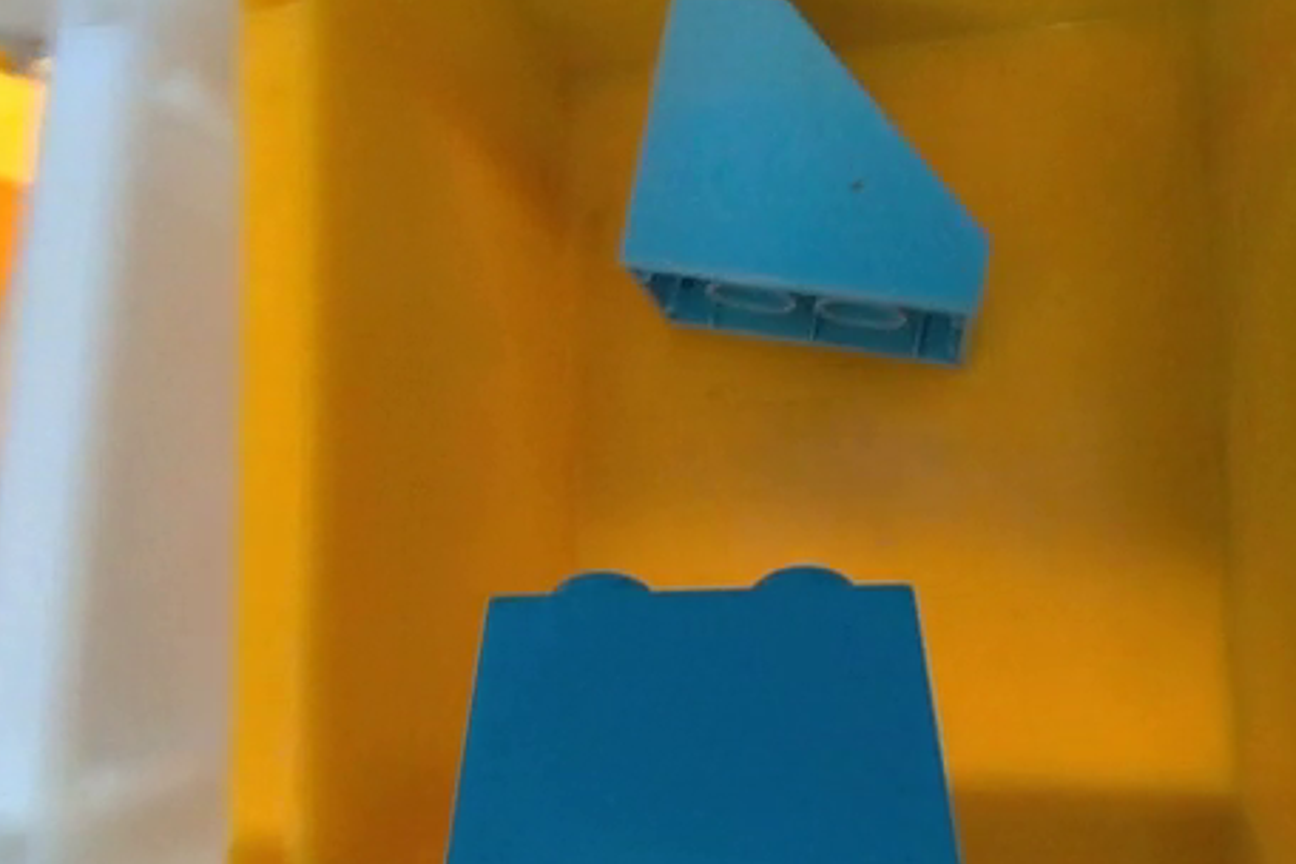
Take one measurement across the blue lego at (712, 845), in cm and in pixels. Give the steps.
Actual size ≈ 3.3 cm
Opposite edges: (450, 845), (953, 845)
Size in the image = 953 - 450 = 503 px
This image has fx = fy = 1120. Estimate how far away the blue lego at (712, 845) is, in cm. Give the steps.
Distance = focal length × actual size / size in the image = 1120 × 3.3 / 503 = 7.3 cm
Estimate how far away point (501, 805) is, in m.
0.075
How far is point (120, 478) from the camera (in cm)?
11.6
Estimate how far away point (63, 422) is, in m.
0.112
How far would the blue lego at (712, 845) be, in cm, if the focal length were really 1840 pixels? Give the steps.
Distance = focal length × actual size / size in the image = 1840 × 3.3 / 503 = 12.1 cm
